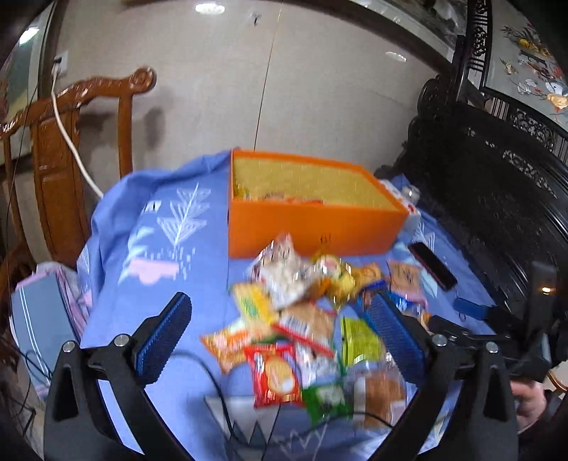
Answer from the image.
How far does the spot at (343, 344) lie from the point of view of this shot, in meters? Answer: ~0.268 m
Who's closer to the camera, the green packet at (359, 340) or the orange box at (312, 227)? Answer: The green packet
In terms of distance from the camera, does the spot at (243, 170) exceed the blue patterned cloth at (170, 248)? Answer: Yes
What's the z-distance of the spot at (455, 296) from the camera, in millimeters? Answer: ~370 mm
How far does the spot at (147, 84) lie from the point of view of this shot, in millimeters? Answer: ~304 mm
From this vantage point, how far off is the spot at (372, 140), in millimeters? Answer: ~625 mm
